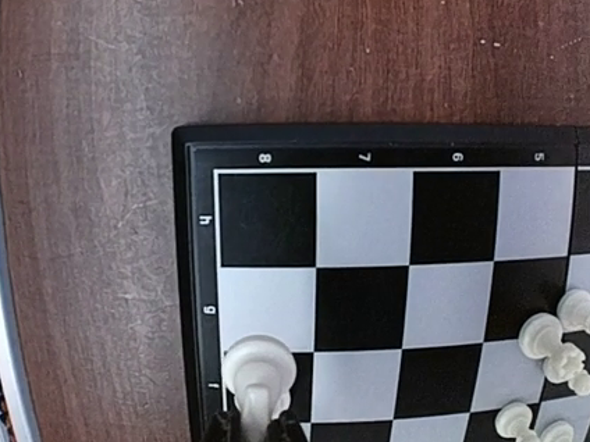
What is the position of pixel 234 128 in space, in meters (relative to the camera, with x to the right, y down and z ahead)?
(-0.019, -0.029, 0.147)

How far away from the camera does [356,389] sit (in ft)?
0.546

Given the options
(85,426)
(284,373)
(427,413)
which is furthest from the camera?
(85,426)

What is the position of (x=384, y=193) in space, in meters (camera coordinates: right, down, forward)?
(0.029, -0.009, 0.151)

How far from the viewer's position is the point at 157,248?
17.2 centimetres

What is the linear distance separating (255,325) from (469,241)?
0.258ft

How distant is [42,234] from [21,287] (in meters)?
0.028

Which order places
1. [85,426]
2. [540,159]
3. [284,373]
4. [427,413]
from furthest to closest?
1. [85,426]
2. [427,413]
3. [540,159]
4. [284,373]

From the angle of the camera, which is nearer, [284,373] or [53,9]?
[284,373]

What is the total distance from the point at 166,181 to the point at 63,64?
6.1cm

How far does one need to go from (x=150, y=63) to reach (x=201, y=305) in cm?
8.8

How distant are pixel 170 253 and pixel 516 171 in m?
0.128

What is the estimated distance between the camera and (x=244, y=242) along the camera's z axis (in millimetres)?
154

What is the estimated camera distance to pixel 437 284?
158 millimetres

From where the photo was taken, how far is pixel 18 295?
177mm

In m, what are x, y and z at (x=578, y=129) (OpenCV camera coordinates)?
(0.103, -0.030, 0.148)

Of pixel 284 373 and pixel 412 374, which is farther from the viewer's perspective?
pixel 412 374

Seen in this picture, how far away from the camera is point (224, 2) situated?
0.500ft

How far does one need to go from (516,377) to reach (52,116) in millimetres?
207

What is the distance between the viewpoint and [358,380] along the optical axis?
6.52 inches

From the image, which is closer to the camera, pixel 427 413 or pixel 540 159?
pixel 540 159

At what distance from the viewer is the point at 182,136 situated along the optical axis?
0.147 meters

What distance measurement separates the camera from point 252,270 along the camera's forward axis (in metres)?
0.156
